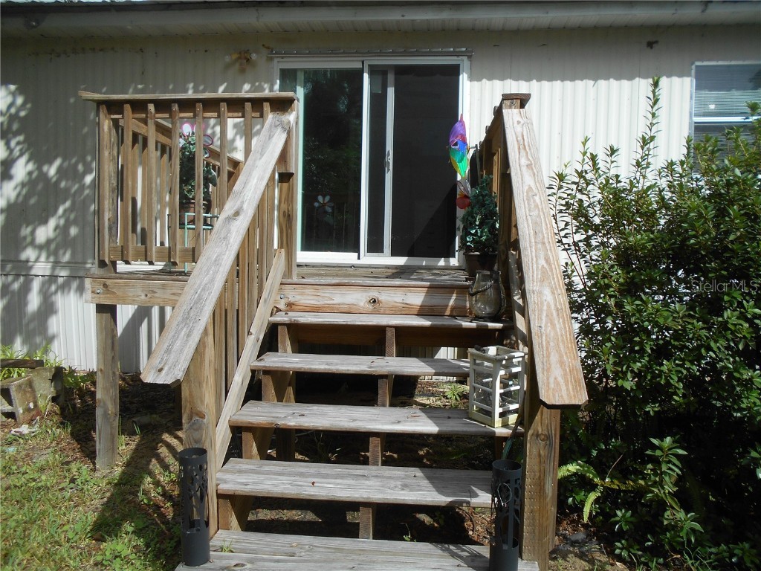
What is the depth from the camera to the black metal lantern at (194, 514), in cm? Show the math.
Edges: (192, 447), (195, 567)
Real size across the line of sight ≈ 42.1 cm
Size in the image = √((195 − 192)² + (567 − 447)²) = 120 px
Focal length ≈ 570 px
Distance from the camera = focal length × real size ÷ size in the image = 570 × 42.1 ÷ 120 = 200.0 cm
